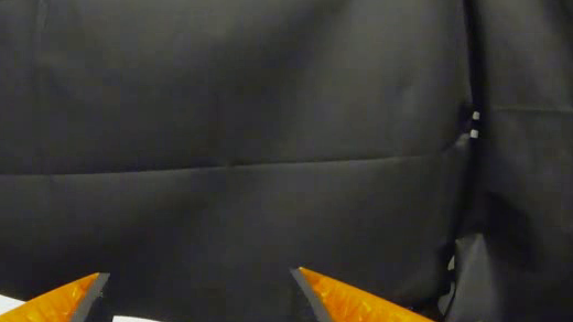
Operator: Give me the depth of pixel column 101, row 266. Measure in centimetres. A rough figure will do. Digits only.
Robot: 63
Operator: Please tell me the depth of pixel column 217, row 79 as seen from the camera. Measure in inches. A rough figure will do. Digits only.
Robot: 24
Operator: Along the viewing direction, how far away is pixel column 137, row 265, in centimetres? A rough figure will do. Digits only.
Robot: 64
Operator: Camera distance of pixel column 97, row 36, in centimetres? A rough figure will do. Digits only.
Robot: 53
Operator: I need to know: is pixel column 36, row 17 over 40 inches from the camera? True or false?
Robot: false
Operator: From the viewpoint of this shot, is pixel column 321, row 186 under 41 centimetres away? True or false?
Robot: false
